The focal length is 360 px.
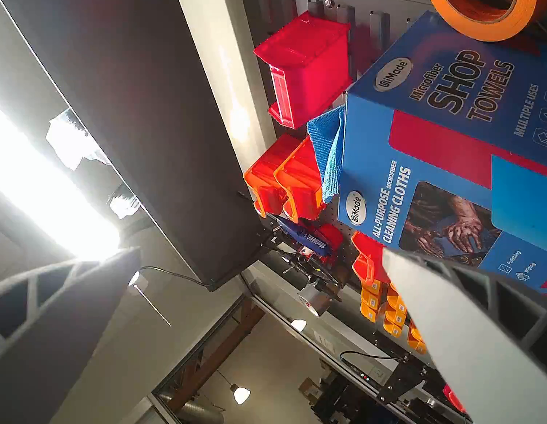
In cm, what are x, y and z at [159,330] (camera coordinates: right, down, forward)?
(-87.0, 92.8, 276.2)

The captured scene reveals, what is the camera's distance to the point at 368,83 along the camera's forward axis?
0.915ft

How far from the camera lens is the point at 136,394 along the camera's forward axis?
8.409 feet

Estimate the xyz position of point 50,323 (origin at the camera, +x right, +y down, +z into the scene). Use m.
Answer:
(-0.047, 0.025, 0.073)

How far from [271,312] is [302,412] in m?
3.38

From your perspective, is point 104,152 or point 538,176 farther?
point 104,152

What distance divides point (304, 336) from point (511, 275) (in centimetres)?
223.0

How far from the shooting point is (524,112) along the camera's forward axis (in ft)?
0.78

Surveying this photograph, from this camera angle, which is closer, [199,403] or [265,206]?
[265,206]

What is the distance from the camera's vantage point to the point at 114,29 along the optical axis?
584 millimetres

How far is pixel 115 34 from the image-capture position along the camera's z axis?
589 mm

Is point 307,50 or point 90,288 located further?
point 307,50

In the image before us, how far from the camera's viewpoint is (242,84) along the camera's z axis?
3.173ft

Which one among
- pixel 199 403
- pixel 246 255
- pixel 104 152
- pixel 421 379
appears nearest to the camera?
pixel 104 152

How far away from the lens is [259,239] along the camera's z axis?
4.350ft

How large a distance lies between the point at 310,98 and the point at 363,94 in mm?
193

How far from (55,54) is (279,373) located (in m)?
5.79

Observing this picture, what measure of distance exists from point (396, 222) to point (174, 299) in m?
2.75

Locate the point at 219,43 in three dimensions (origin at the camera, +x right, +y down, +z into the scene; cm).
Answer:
(-14.5, -44.6, 89.1)

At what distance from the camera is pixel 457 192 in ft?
0.90

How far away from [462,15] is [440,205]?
0.18 m

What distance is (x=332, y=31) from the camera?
17.43 inches

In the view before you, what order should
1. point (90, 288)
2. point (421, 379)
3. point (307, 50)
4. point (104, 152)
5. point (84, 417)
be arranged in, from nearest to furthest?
point (90, 288)
point (307, 50)
point (104, 152)
point (421, 379)
point (84, 417)
